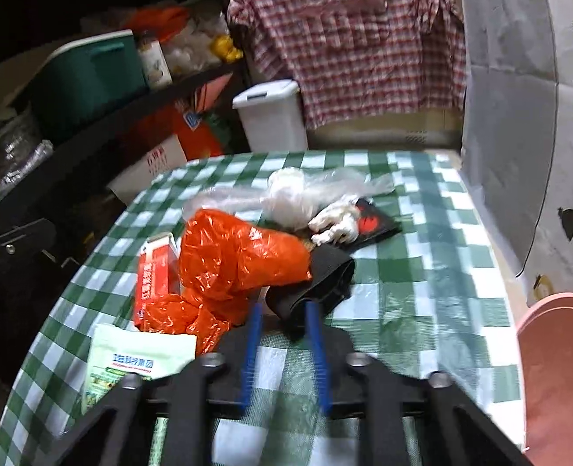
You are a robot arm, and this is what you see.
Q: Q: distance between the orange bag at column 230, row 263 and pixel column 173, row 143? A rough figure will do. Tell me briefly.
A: Just about 57 cm.
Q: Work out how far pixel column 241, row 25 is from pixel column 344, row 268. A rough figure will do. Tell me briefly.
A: About 98 cm, straight-line.
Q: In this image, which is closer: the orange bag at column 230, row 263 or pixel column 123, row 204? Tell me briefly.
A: Pretty sure it's the orange bag at column 230, row 263.
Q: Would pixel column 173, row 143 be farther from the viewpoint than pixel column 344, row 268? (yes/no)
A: yes
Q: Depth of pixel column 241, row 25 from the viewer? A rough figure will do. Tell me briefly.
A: 76 cm or so.
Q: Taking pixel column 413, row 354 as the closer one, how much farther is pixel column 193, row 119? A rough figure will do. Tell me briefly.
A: I'd say 56 cm.
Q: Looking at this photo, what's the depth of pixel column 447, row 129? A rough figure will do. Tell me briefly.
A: 93 cm or so.
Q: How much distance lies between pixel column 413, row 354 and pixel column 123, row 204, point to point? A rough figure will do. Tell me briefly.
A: approx 54 cm
